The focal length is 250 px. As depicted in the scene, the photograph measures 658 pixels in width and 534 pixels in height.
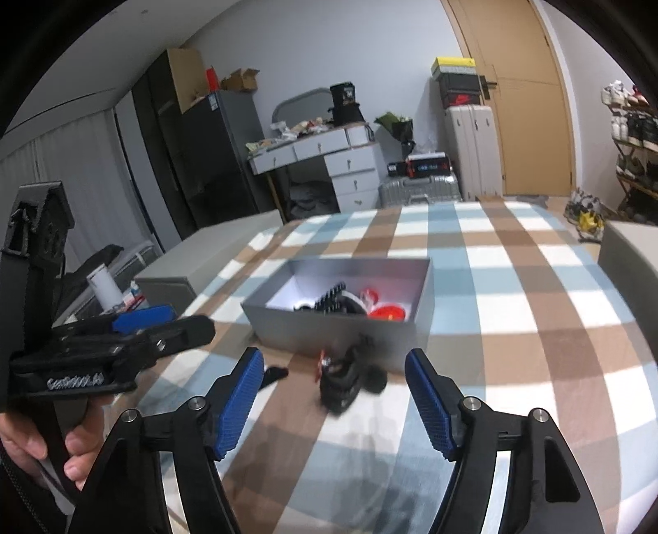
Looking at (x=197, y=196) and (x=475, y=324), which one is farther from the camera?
(x=197, y=196)

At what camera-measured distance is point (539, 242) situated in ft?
1.02

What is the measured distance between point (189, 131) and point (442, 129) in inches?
84.49

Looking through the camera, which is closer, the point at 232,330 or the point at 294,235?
the point at 232,330

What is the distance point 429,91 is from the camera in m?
1.42

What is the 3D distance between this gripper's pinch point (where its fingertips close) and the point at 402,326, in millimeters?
66

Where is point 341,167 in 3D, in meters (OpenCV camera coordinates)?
(0.041, -0.801, 1.591)

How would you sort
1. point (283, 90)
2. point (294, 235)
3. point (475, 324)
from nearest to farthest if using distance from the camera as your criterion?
point (475, 324), point (294, 235), point (283, 90)

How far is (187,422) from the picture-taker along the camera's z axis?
62 mm

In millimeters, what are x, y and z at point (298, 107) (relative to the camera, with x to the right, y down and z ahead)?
(-315, -1497, 1734)

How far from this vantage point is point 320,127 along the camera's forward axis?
154.0cm

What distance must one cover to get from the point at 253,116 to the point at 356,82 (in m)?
0.97

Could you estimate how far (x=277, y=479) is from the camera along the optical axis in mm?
147

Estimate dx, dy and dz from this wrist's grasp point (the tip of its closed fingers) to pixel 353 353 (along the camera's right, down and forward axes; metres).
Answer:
(0.013, 0.018, 0.071)

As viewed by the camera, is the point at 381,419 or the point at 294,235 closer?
the point at 381,419

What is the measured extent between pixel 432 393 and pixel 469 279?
25.6cm

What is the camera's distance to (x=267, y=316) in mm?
244

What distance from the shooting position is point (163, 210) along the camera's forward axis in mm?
2370

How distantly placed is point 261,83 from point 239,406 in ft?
8.46

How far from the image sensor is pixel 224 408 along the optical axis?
72 millimetres

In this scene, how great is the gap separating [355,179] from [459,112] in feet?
2.77

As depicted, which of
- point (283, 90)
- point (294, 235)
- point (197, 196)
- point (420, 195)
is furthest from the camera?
point (197, 196)

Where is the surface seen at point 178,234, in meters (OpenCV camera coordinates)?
(-1.846, -0.601, 2.526)

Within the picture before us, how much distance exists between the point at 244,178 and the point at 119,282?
1.24 m

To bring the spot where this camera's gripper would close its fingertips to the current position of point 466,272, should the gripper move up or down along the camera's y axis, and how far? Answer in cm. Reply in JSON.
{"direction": "up", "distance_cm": 5.4}

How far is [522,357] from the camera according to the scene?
0.18 meters

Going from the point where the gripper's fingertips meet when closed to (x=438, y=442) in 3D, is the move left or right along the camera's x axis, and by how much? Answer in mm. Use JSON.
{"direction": "right", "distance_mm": 33}
